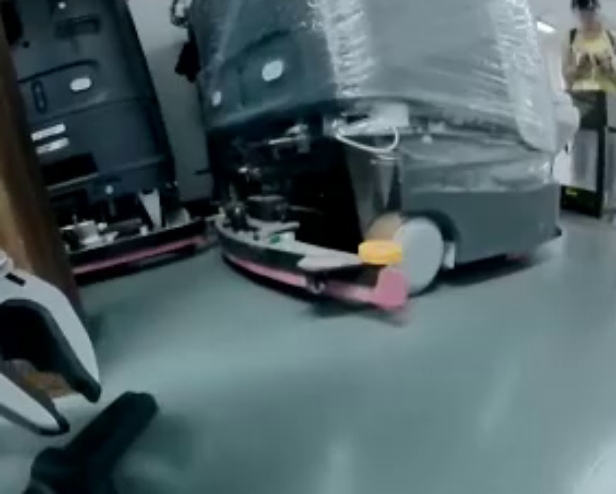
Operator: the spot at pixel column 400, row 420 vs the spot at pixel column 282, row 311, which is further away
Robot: The spot at pixel column 282, row 311 is the more distant one.
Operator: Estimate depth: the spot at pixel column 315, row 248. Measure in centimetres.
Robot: Roughly 58.8 cm from the viewpoint.
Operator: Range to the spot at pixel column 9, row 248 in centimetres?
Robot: Looks like 25.7 cm.
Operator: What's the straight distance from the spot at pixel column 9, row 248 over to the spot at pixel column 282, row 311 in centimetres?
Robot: That's roughly 42.9 cm.
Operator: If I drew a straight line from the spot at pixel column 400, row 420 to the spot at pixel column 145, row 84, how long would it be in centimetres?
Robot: Roughly 98.8 cm in a straight line.
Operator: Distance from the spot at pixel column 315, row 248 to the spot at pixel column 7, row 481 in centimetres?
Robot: Estimated: 55.2 cm.
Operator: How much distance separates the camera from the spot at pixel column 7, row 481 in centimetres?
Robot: The spot at pixel column 7, row 481 sits about 17.1 cm away.
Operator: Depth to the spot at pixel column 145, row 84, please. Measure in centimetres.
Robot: It's about 85.9 cm away.
